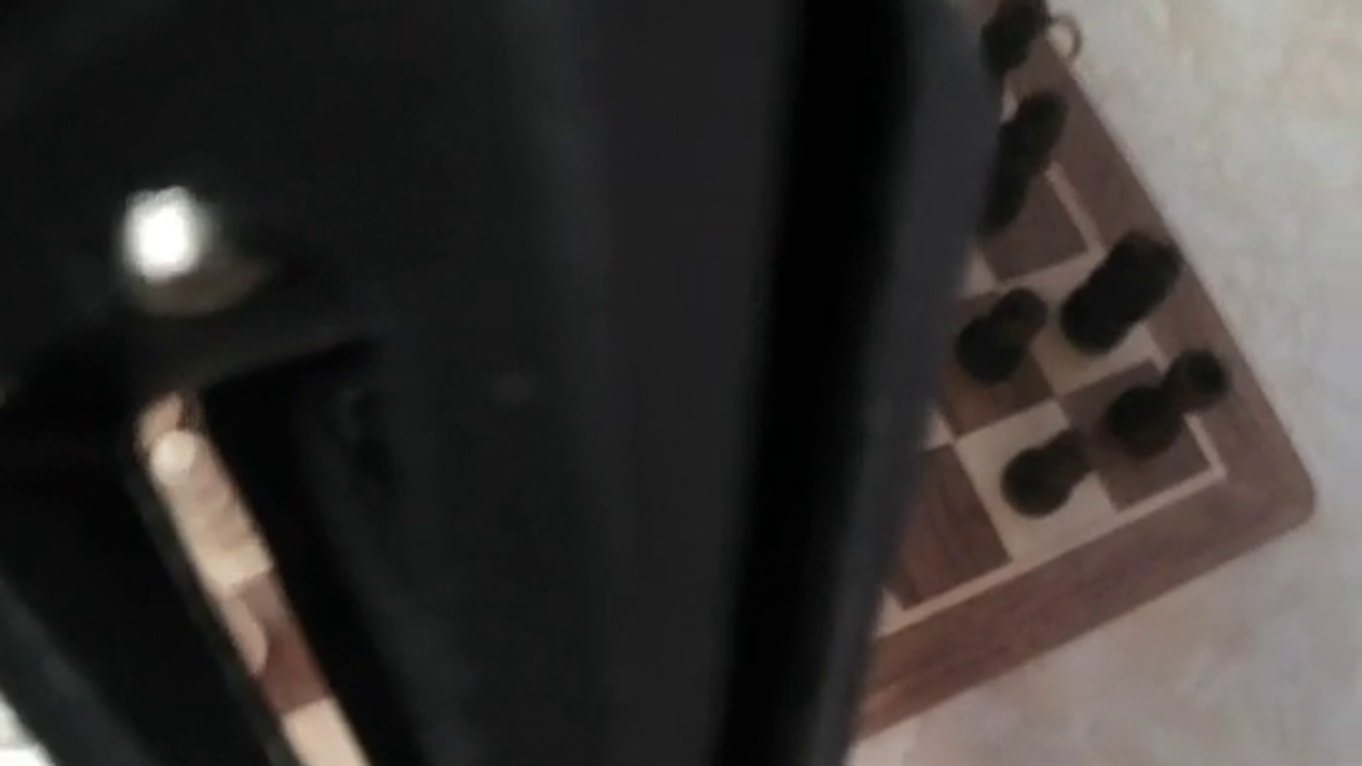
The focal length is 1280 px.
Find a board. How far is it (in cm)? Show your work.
Pixel: (996, 586)
Opposite edges: (977, 385), (1095, 626)
Size in pixels = sqrt((1095 - 977)^2 + (626 - 385)^2) = 268 px
Actual size ≈ 6.2 cm
Depth = focal length * actual size / size in pixels = 1280 * 6.2 / 268 = 29.6 cm
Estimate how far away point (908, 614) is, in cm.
27.4
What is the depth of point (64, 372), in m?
0.067
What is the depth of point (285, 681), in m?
0.266
